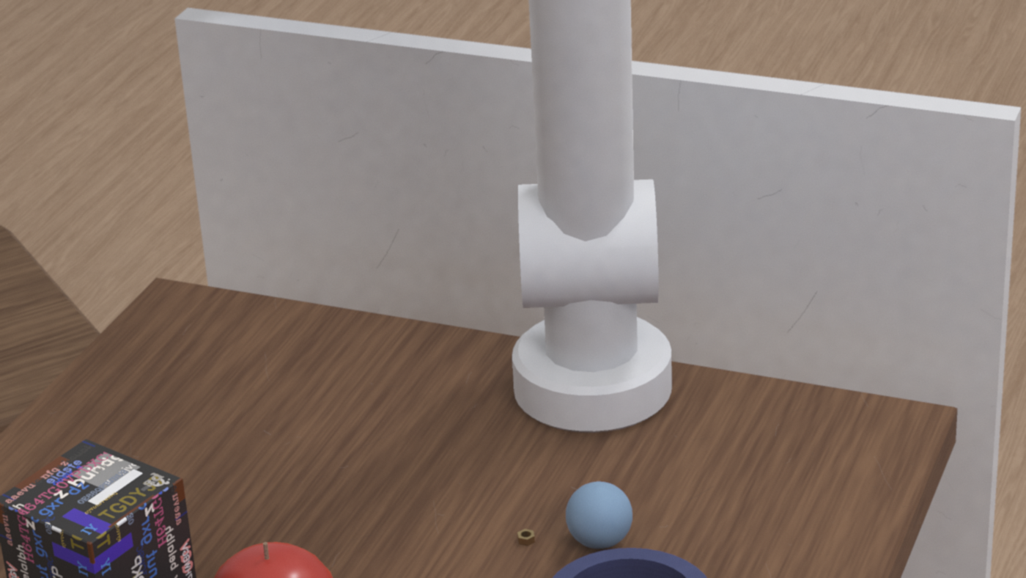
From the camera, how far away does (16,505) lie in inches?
52.00

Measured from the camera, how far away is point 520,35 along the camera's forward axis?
4.248m

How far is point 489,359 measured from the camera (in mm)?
1644

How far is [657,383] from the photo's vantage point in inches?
61.48

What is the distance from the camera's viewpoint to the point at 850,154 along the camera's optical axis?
1.610 meters

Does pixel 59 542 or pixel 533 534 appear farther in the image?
pixel 533 534

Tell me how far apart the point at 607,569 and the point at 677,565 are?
41 millimetres

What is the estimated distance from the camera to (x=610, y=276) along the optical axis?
1514 millimetres

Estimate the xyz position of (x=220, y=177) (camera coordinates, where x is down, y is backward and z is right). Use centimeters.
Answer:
(-8.3, -181.2, -21.8)

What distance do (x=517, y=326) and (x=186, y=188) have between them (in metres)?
2.097

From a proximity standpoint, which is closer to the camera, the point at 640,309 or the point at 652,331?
the point at 652,331

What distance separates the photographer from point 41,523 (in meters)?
1.307

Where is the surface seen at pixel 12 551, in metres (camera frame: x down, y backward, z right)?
(0.144, -1.337, -0.274)

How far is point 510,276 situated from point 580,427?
23.0cm

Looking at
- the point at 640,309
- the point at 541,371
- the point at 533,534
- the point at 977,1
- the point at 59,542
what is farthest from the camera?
the point at 977,1

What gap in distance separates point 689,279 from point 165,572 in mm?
504

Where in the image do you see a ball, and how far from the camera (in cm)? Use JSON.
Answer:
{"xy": [599, 515], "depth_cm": 142.9}

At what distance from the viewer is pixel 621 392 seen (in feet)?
5.068
